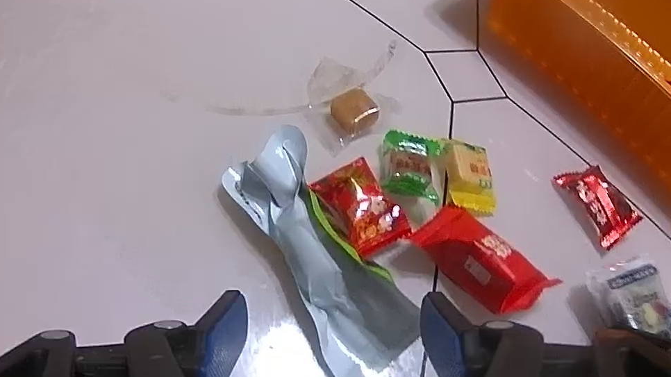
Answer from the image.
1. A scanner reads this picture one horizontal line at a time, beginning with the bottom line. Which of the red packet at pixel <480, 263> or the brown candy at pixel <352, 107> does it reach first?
The red packet
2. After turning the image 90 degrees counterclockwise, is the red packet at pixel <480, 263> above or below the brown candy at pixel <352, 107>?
Above
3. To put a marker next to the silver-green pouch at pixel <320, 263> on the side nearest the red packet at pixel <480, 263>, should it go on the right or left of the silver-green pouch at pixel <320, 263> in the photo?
Right
